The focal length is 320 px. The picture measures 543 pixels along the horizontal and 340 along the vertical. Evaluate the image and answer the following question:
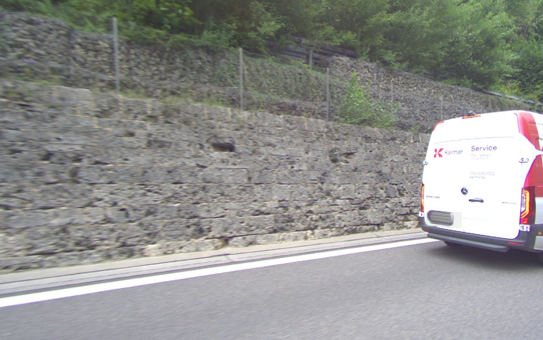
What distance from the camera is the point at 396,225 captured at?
5.41 meters

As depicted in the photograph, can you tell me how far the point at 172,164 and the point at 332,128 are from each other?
13.7ft

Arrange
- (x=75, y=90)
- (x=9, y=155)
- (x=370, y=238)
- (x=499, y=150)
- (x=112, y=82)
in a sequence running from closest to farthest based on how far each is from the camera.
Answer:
(x=499, y=150) → (x=9, y=155) → (x=75, y=90) → (x=112, y=82) → (x=370, y=238)

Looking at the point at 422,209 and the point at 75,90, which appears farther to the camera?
the point at 75,90

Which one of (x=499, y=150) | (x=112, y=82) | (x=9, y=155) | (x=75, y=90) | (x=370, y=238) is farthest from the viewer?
(x=370, y=238)

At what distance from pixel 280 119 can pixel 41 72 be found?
4.69m

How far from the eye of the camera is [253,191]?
21.6 feet

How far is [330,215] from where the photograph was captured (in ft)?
24.4

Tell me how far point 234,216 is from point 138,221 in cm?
174

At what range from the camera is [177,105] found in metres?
6.33

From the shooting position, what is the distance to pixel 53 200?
4.94 metres

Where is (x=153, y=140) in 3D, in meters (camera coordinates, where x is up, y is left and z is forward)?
(0.53, 2.17, 5.90)

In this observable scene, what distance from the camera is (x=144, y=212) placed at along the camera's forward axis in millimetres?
5535

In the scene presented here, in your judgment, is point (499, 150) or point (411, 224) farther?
point (411, 224)

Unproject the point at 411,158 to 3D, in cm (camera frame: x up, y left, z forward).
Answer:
(18, -232, 520)

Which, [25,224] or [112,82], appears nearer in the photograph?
[25,224]

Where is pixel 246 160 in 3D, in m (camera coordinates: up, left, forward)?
(0.20, 0.52, 6.73)

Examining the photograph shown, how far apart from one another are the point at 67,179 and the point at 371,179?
6819 mm

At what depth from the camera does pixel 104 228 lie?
16.9 ft

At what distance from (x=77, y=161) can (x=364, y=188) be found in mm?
6343

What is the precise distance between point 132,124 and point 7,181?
1967 mm

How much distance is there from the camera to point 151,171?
5762 millimetres

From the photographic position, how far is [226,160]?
649 cm
